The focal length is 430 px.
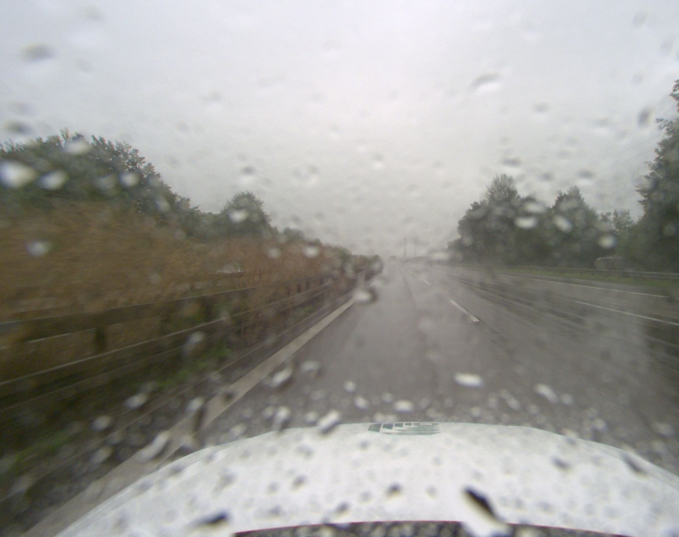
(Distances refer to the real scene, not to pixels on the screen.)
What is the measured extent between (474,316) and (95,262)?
877 centimetres

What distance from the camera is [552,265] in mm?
55313

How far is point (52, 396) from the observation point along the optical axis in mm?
3994

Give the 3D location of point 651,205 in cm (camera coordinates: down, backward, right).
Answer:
(-488, -3050, 2434)

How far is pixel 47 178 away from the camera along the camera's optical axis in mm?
43734

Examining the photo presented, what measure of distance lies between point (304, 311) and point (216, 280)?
273 centimetres

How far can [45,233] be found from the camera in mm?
4433

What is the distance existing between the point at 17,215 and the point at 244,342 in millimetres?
4143

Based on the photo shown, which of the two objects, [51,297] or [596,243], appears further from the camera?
[596,243]

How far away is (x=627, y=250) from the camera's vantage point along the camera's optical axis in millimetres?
38439

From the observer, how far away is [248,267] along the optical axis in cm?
1251

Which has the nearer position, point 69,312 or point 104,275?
point 69,312

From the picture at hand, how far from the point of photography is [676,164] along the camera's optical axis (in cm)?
2563

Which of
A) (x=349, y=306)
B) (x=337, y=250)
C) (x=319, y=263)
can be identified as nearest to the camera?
(x=349, y=306)

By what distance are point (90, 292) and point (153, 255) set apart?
81cm

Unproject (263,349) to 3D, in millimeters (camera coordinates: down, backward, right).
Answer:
(1318, -7422, -1207)

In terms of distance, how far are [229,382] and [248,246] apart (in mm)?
7451

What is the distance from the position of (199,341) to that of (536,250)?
58.7 m

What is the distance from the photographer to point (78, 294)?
5.15m

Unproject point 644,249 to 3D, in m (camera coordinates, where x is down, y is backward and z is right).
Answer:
(-1.77, -37.25, 28.99)

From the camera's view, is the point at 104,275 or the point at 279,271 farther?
the point at 279,271

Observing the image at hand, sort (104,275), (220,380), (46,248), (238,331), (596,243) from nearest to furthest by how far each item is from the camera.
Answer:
(46,248), (104,275), (220,380), (238,331), (596,243)

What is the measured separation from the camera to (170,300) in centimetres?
634
